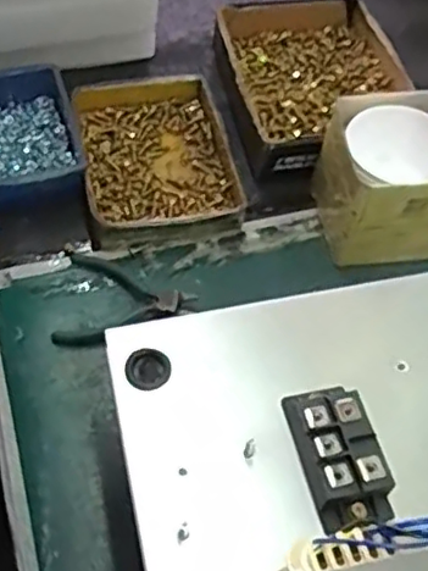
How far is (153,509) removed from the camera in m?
0.41

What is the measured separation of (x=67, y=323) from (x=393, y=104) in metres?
0.35

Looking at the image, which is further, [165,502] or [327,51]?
[327,51]

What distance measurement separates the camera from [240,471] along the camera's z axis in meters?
0.42

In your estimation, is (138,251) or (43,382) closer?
(43,382)

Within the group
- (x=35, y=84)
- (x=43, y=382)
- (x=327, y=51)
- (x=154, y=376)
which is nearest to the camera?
(x=154, y=376)

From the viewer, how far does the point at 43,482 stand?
0.52 m

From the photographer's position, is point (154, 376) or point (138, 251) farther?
point (138, 251)

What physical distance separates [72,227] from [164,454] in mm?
281

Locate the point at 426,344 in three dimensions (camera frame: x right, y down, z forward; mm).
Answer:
(137, 38, 474)

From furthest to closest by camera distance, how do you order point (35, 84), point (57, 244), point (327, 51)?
1. point (327, 51)
2. point (35, 84)
3. point (57, 244)

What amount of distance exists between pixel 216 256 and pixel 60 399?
0.631 feet

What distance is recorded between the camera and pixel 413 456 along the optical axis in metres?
0.44

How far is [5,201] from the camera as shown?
62.2 centimetres

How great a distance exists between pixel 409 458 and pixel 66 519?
0.798 ft

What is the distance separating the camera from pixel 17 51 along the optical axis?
27.25 inches

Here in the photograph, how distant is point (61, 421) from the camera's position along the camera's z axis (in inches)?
21.69

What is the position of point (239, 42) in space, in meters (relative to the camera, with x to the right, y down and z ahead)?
(0.029, -0.274, 0.780)

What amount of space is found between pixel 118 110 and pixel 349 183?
0.26 m

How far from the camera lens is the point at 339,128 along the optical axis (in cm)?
62.0

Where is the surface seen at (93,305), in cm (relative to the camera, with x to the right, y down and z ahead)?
(-10.5, 1.7, 60.3)

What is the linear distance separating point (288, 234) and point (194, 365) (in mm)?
251

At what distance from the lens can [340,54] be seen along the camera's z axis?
78.8cm
